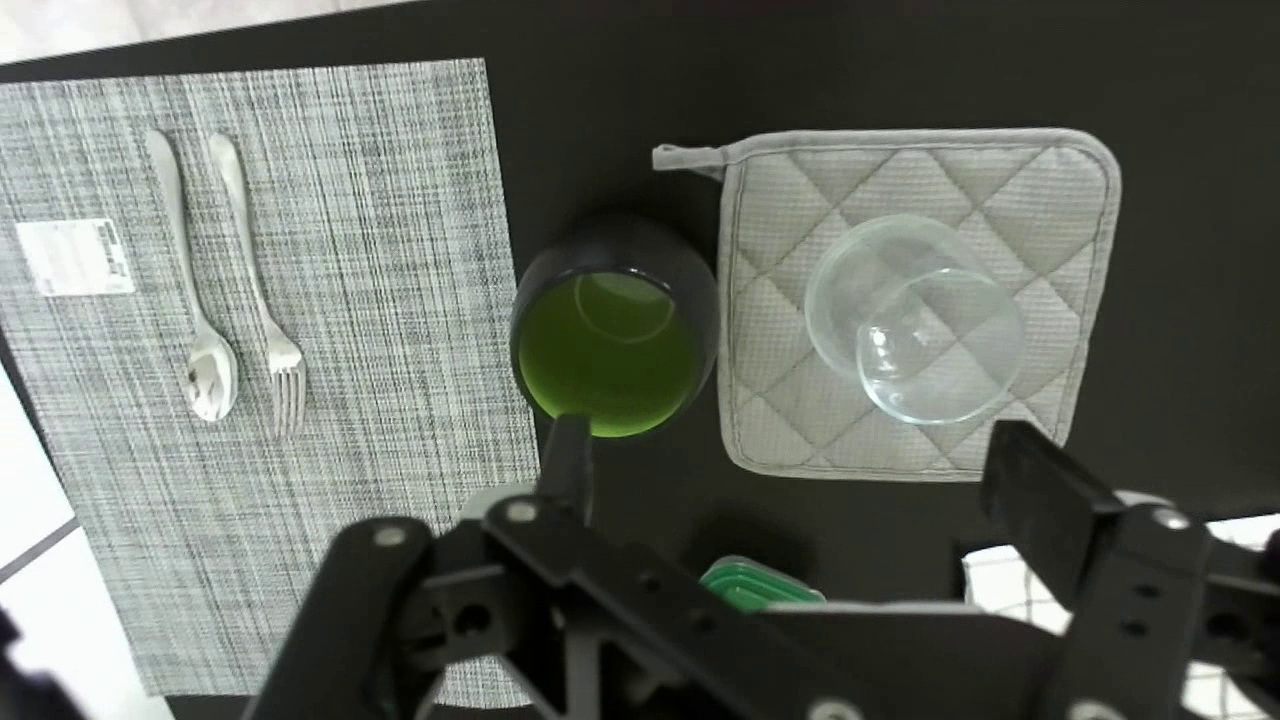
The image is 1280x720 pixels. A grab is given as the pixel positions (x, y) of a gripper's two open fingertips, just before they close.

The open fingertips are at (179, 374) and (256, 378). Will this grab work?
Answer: Yes

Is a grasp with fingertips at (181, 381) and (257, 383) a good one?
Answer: Yes

